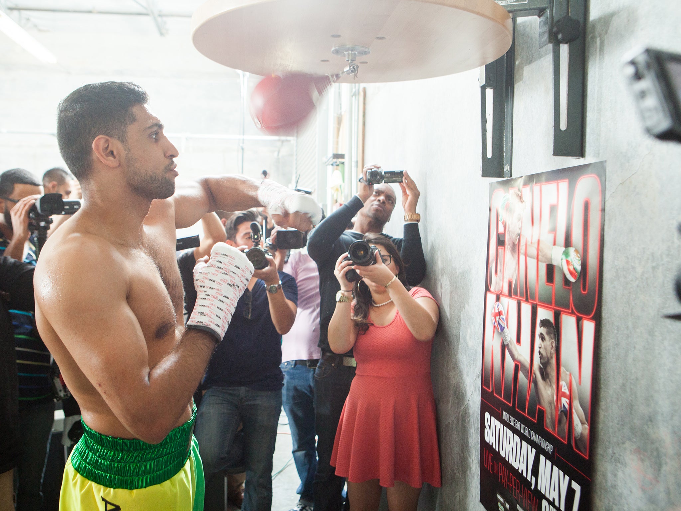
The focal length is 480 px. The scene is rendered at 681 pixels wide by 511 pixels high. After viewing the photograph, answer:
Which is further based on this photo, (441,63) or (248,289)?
(248,289)

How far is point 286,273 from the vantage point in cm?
281

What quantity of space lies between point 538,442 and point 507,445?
19 cm

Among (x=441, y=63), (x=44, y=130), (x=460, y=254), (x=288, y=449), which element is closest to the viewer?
(x=441, y=63)

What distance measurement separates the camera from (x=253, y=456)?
92.5 inches

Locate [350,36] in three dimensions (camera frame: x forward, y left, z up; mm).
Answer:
(1049, -23, 477)

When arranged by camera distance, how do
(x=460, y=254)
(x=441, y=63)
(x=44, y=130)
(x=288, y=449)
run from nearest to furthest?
(x=441, y=63)
(x=460, y=254)
(x=288, y=449)
(x=44, y=130)

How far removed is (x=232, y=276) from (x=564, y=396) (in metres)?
0.94

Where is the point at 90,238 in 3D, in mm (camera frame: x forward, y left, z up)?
(1202, 624, 44)

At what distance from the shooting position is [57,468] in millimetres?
2771

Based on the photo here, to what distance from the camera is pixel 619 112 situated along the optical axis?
1055 millimetres

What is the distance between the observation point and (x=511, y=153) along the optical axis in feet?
5.02

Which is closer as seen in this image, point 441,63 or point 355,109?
point 441,63

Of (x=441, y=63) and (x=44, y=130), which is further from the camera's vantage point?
(x=44, y=130)

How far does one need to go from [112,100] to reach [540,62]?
3.94ft

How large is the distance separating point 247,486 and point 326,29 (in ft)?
7.05

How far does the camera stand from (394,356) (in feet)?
6.79

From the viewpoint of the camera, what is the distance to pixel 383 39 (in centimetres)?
108

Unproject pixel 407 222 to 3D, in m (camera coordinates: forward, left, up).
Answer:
(2.37, -0.33, 0.16)

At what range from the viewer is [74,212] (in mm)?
2459

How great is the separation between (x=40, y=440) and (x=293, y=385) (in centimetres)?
128

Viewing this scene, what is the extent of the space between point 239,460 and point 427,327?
1343 millimetres

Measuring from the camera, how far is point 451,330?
2049 mm
